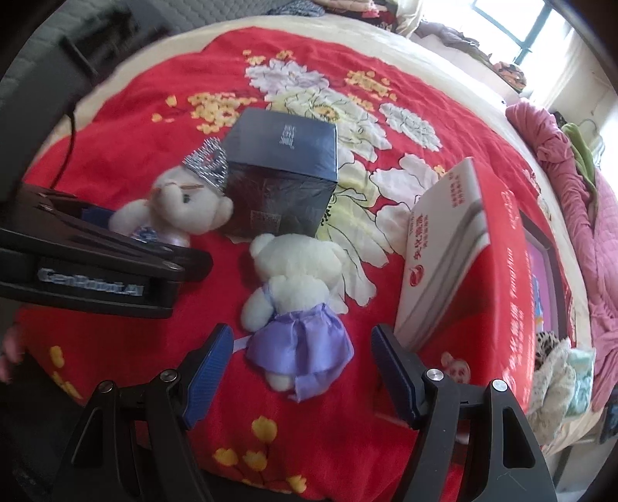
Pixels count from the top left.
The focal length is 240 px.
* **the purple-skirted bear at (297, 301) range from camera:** 13 centimeters
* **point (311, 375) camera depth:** 12 centimeters
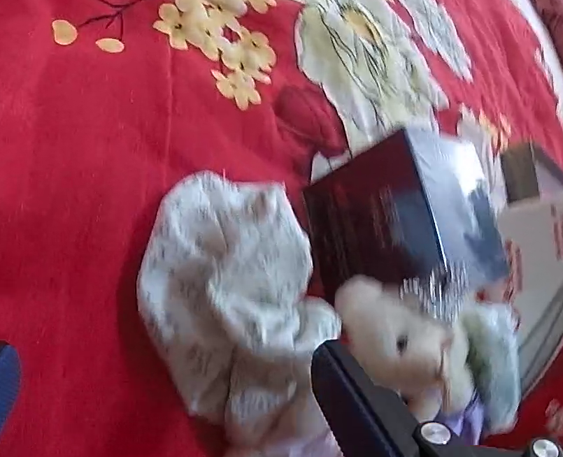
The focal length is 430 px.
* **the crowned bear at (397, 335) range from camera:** 15 centimeters
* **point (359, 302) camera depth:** 16 centimeters
